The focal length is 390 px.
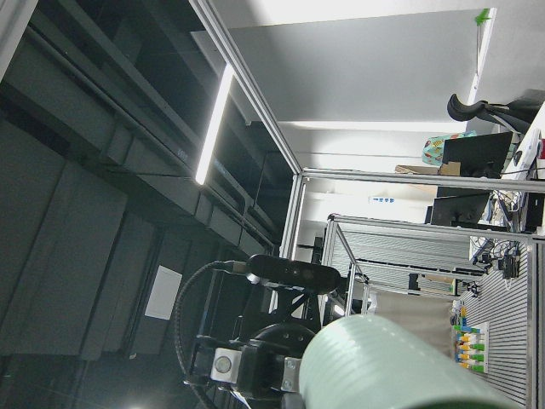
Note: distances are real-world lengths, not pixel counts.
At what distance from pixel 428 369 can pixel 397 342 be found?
0.021m

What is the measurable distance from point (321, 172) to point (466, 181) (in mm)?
433

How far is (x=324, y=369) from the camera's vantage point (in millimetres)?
141

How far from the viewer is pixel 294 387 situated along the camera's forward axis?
25.6 cm

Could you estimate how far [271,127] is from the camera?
1.089 m

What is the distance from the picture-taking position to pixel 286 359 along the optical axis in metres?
0.270

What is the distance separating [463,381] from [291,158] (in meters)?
1.106

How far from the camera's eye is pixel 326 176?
1.290m

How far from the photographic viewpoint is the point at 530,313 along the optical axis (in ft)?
3.593

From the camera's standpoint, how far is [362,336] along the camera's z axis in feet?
0.460

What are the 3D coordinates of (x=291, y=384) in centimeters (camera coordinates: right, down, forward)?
(1.2, 11.9, 25.6)

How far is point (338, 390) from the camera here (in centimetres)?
12.3

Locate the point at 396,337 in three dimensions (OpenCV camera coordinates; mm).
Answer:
(42, 45, 132)

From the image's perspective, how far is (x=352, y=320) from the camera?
0.539 feet

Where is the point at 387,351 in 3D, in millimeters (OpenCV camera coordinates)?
(36, 46, 123)

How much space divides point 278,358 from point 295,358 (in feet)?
0.043
